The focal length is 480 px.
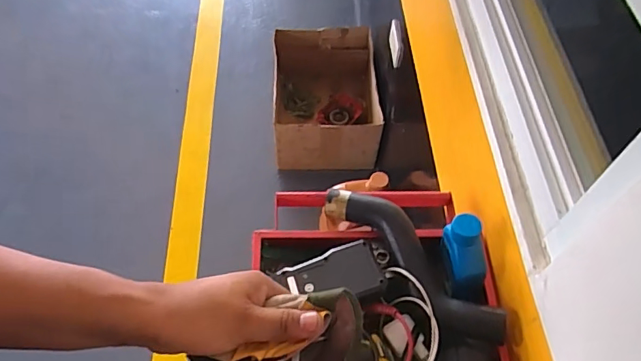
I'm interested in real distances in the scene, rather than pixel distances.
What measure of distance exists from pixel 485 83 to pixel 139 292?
575 millimetres

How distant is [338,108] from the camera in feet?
5.76

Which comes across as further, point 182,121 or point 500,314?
point 182,121

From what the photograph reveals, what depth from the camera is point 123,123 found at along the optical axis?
199.1cm

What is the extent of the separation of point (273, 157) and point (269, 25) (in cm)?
67.8

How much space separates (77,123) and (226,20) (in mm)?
793

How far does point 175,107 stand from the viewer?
191.6cm

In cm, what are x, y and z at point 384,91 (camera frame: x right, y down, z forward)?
(19.7, -27.3, 151.6)

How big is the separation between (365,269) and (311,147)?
90.7 cm

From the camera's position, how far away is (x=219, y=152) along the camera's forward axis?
1.74 metres

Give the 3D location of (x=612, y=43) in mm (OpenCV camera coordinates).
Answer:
(675, -317, 1172)

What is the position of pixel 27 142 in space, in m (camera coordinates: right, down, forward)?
(-1.283, -0.168, 2.061)

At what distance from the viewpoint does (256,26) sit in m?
2.10

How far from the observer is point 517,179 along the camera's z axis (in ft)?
2.14

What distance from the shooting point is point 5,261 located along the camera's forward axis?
34.1 cm

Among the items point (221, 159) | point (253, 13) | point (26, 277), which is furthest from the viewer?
point (253, 13)

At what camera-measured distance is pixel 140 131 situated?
1966 mm

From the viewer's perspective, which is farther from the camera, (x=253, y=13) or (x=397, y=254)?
(x=253, y=13)

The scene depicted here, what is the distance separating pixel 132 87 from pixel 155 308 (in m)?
1.88

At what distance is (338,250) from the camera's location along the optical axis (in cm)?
68.8

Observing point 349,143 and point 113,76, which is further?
point 113,76

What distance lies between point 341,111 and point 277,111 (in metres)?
0.24

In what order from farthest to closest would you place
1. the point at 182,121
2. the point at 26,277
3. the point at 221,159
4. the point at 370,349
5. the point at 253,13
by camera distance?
the point at 253,13 → the point at 182,121 → the point at 221,159 → the point at 370,349 → the point at 26,277
